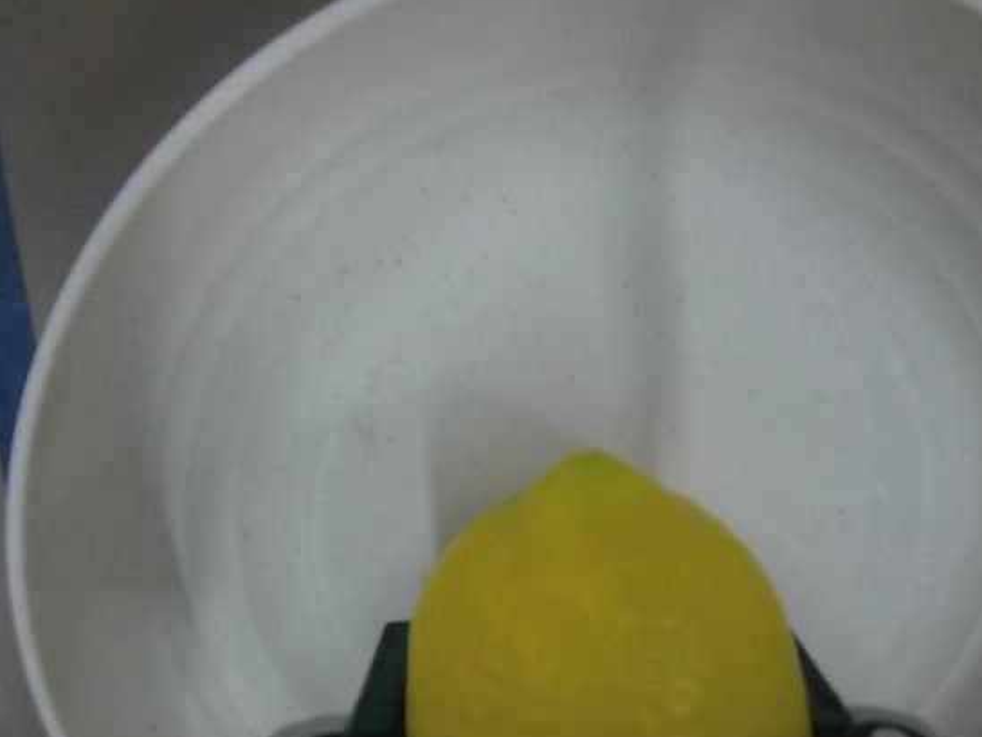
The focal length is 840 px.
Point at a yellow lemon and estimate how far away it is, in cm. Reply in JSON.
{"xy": [602, 640], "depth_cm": 11.2}
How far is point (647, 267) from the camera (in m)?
0.142
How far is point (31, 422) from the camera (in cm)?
11.8
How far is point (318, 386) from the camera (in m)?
0.143
